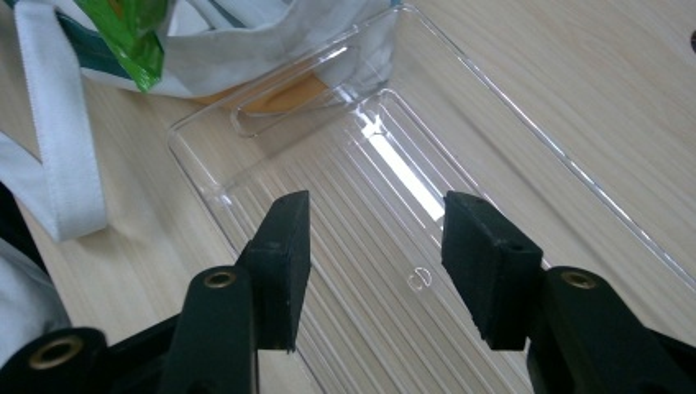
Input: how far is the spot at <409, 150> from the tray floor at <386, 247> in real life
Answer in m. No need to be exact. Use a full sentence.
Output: The real-world distance between the tray floor at <386, 247> and the spot at <409, 150> is approximately 0.07 m.
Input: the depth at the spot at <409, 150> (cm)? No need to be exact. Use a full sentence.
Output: The spot at <409, 150> appears at a camera distance of 26 cm.
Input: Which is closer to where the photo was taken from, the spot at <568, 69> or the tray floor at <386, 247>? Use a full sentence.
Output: The nearer to the camera, of the spot at <568, 69> and the tray floor at <386, 247>, is the tray floor at <386, 247>.
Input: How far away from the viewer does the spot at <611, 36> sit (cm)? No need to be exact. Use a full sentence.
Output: Along the camera's viewing axis, the spot at <611, 36> is 30 cm out.
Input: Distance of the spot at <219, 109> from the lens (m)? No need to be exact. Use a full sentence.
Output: The spot at <219, 109> has a depth from the camera of 0.27 m.
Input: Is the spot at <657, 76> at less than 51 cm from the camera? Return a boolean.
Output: True
